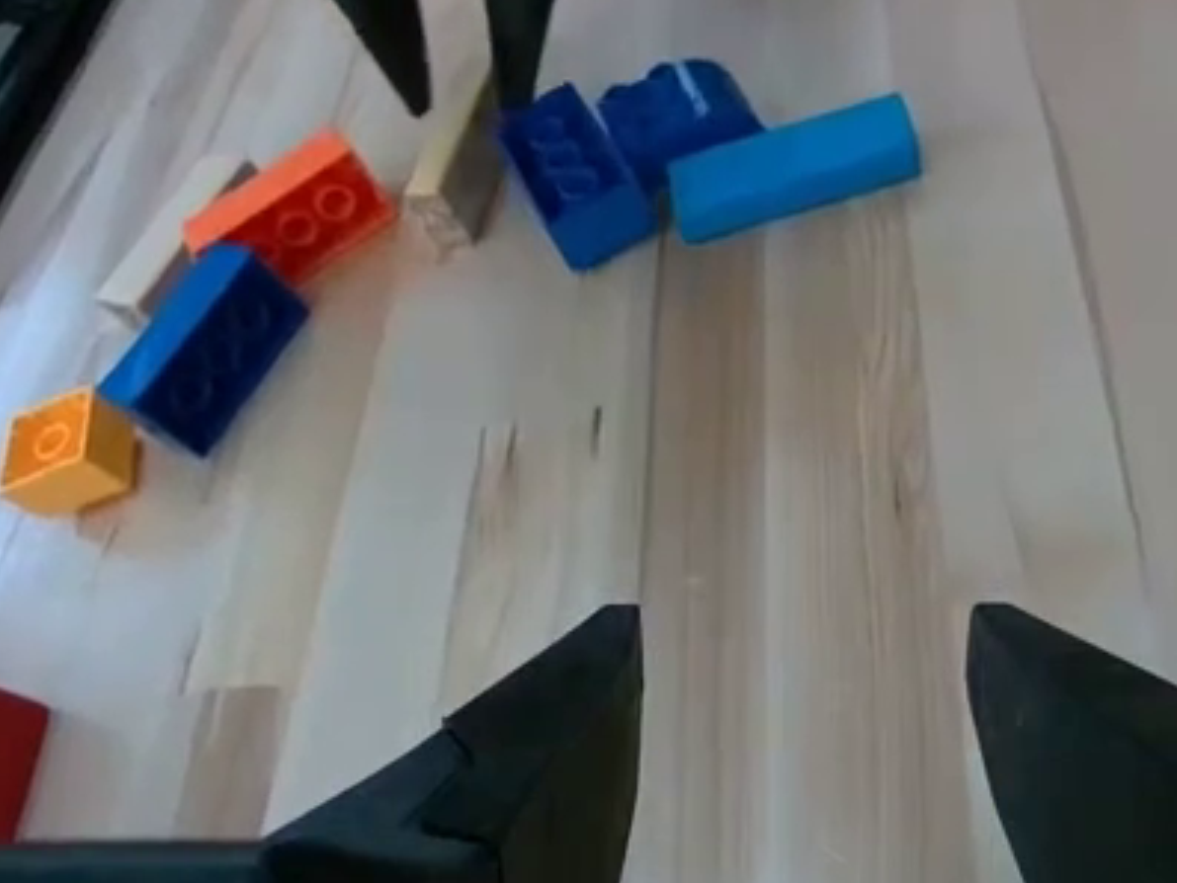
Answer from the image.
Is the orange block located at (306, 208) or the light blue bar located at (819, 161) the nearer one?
the light blue bar
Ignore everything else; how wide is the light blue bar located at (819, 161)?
Close to 2.6 cm.
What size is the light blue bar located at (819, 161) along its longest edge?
I'd put the light blue bar located at (819, 161) at 7.5 cm.
